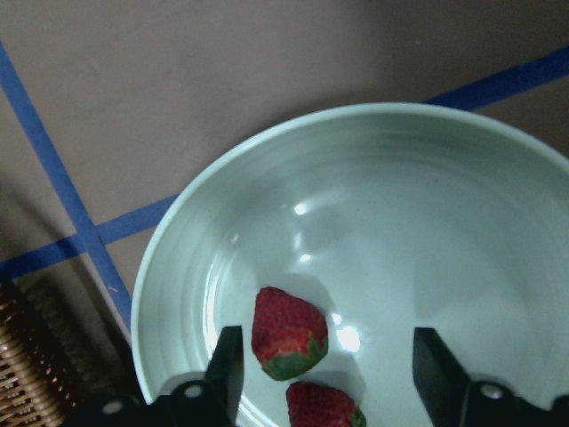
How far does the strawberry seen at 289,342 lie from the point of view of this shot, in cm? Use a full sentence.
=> The z-distance from the camera to the strawberry seen at 289,342 is 17.8 cm.
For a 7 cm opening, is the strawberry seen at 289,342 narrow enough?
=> Yes
